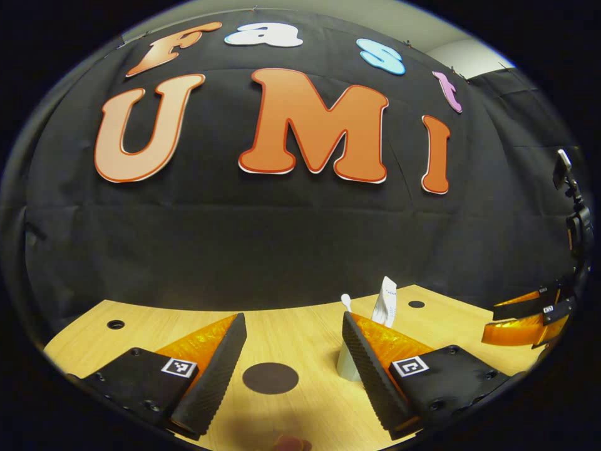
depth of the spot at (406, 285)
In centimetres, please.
66.2 centimetres

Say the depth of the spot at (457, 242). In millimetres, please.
692 millimetres

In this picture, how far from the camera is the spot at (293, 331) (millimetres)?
456 millimetres

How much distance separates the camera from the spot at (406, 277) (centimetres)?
65.0 centimetres

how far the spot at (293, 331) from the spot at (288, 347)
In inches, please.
2.7 inches

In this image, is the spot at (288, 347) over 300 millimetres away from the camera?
yes

